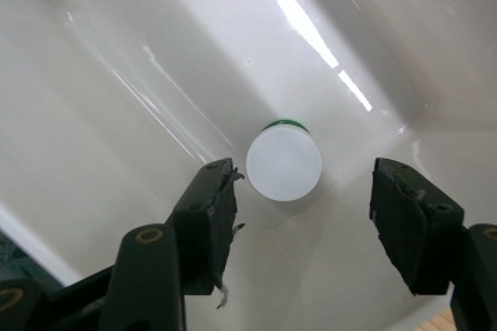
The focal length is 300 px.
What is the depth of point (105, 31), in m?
0.20
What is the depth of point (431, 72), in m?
0.19
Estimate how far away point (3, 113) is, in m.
0.12
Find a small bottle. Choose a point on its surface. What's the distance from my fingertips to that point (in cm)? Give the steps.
Where the fingertips would meet: at (303, 182), depth ≈ 11.2 cm
Small bottle: at (285, 163), depth ≈ 15.5 cm
Forward = object depth − fingertip depth = 15.5 − 11.2 = 4.3 cm
Right of the fingertips ≈ -0.6 cm
Down from the fingertips ≈ -0.7 cm
Straight-line distance = √(forward² + right² + down²) = √(4.3² + (-0.6)² + (-0.7)²) = 4.4 cm
